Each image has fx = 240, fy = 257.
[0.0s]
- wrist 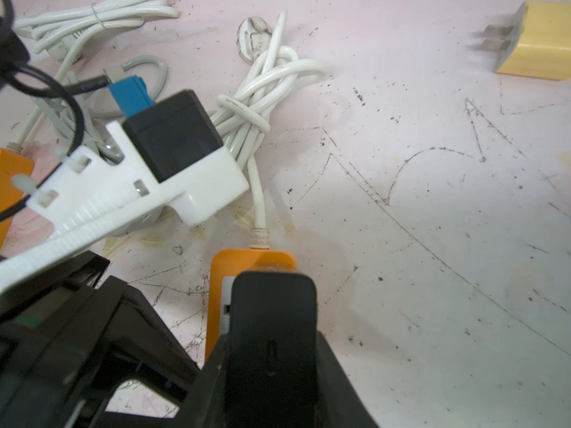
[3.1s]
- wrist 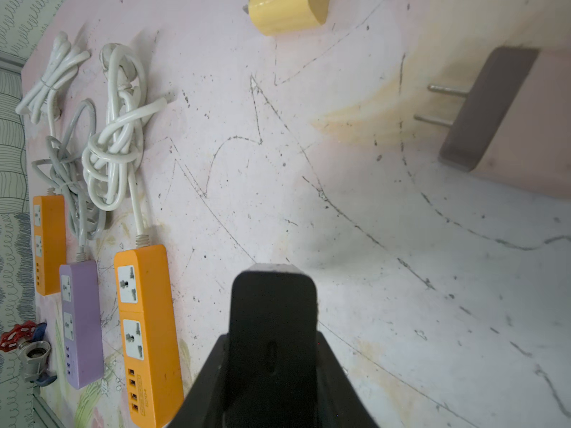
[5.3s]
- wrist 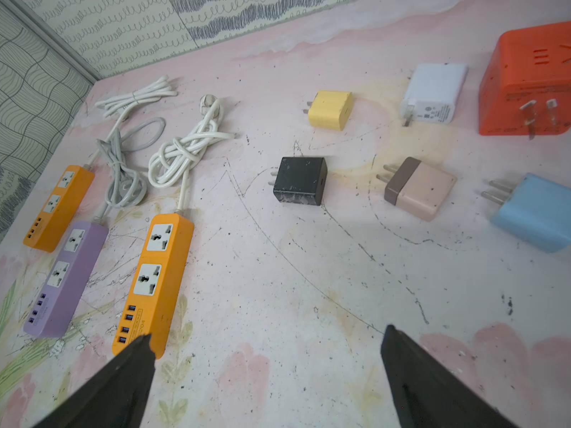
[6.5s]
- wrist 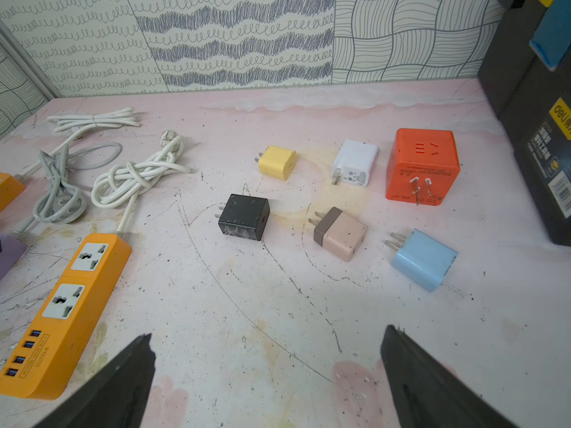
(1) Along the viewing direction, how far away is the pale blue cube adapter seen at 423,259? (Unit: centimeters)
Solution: 24.2
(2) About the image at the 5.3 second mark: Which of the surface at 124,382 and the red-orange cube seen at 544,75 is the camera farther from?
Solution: red-orange cube seen at 544,75
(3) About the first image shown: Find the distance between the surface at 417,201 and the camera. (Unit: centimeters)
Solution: 18.1
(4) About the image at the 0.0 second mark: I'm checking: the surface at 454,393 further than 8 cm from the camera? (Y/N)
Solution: Y
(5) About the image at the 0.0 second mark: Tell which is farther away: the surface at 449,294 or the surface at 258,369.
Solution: surface at 449,294
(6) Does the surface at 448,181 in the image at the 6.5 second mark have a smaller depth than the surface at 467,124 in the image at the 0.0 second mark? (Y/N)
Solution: N
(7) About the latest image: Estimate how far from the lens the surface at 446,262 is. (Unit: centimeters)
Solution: 23.7
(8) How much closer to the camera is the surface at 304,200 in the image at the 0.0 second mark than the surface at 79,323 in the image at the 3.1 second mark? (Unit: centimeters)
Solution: 12.0
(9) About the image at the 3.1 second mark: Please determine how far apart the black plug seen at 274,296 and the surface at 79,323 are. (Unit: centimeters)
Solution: 38.5
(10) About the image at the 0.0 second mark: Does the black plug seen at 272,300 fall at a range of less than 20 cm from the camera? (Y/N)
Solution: Y
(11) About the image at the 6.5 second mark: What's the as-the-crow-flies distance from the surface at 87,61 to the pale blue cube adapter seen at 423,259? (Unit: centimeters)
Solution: 81.4
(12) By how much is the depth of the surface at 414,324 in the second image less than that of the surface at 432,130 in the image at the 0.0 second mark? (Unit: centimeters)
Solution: 5.7
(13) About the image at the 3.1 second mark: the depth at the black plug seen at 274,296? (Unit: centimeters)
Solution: 8.0
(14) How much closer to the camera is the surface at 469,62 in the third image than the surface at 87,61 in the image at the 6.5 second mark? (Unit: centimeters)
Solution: 26.9
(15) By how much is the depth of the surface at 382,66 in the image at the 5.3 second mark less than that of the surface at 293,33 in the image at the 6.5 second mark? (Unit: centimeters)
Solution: 13.3
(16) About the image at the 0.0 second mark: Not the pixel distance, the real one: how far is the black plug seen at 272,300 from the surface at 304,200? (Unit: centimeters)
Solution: 12.0
